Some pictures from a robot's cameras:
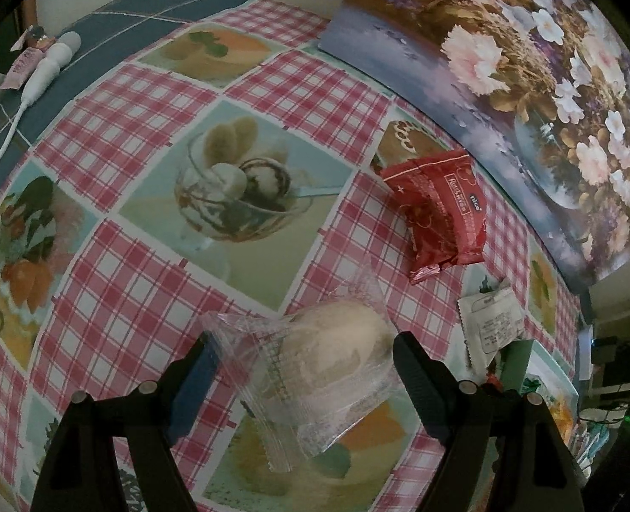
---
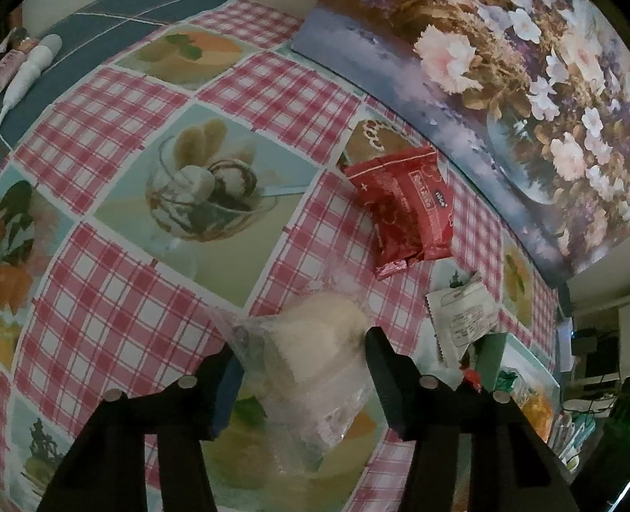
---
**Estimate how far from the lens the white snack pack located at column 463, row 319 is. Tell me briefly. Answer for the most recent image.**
About 187 mm.

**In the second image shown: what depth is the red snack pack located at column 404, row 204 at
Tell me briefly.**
Depth: 156 mm.

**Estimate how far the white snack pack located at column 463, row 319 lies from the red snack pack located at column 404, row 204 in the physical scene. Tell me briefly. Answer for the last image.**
Roughly 112 mm.

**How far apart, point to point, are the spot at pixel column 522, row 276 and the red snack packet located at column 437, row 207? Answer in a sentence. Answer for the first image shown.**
It's about 198 mm.

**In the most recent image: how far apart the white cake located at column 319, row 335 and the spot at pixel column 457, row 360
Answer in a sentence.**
It's about 147 mm.

